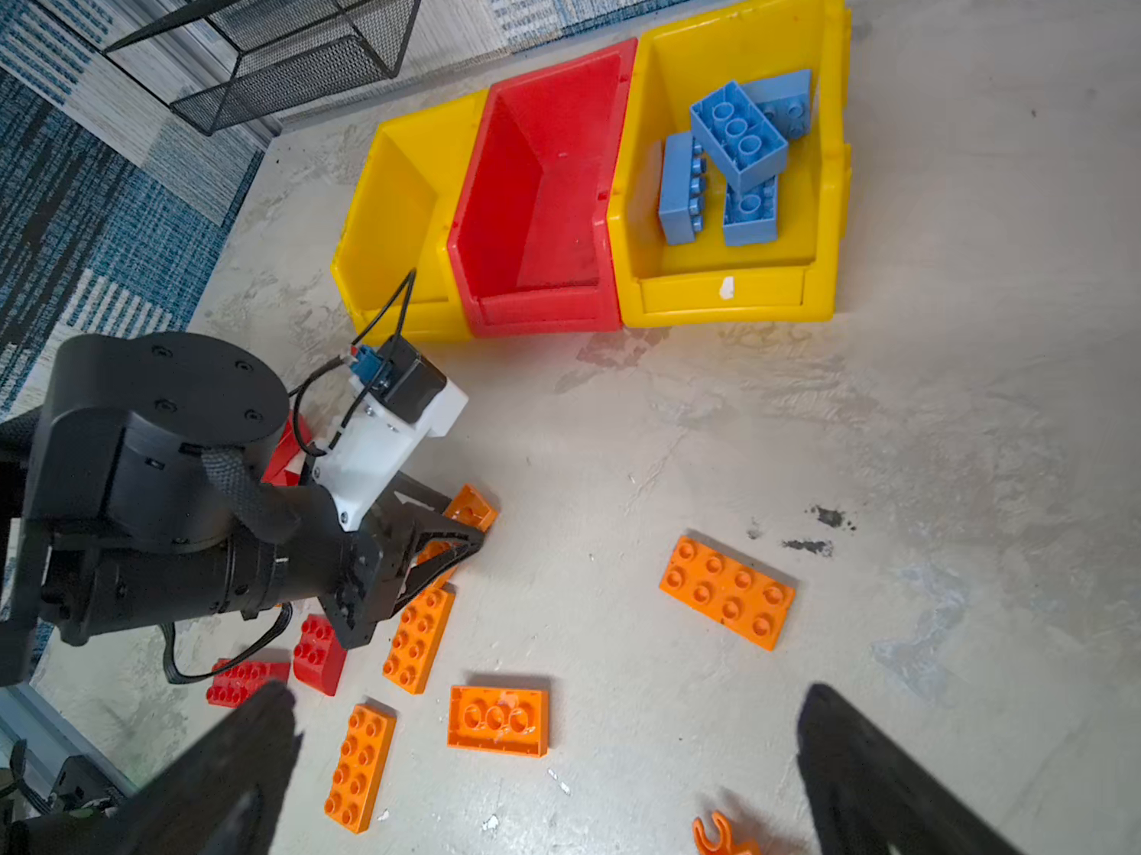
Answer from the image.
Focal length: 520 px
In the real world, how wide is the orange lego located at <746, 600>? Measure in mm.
Best guess: 31 millimeters.
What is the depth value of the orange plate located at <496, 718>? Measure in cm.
It's about 31.2 centimeters away.
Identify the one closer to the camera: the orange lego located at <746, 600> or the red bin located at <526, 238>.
The orange lego is nearer the lens.
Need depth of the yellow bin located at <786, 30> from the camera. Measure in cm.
Approximately 31.2 centimeters.
